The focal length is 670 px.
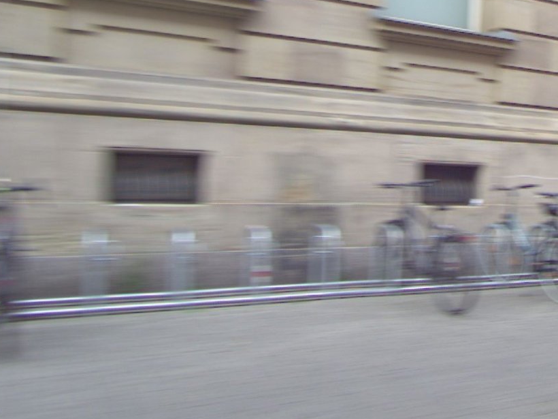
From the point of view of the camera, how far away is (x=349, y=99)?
752 cm

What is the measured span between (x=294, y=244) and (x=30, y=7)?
322 cm

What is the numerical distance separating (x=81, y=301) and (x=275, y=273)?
1.83m

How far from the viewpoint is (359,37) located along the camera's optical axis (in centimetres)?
759

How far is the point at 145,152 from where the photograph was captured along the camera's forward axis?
7121 millimetres

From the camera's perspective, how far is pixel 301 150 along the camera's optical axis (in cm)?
724

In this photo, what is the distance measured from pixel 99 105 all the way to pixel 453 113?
3.95 meters

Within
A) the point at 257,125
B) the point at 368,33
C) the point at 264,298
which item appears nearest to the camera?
the point at 264,298

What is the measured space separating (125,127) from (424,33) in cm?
353

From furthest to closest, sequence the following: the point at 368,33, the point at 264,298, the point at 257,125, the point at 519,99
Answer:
the point at 519,99
the point at 368,33
the point at 257,125
the point at 264,298

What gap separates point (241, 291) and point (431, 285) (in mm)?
1873

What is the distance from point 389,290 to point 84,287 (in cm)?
284

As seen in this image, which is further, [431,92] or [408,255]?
[431,92]

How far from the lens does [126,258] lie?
6.75 metres

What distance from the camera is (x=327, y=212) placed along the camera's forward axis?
730 cm

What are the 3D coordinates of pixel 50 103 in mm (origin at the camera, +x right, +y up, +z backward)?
(-1957, 897, -6419)

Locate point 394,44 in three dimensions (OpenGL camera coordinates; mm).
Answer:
(1346, 1869, -7767)

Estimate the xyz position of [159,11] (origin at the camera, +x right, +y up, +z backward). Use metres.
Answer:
(-1.15, 1.88, -6.97)

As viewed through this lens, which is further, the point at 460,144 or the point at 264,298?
the point at 460,144

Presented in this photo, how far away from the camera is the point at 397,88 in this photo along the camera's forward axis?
7.90m

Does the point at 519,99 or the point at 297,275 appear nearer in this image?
the point at 297,275

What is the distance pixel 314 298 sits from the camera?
6626mm

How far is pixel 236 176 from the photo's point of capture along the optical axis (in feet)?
23.0
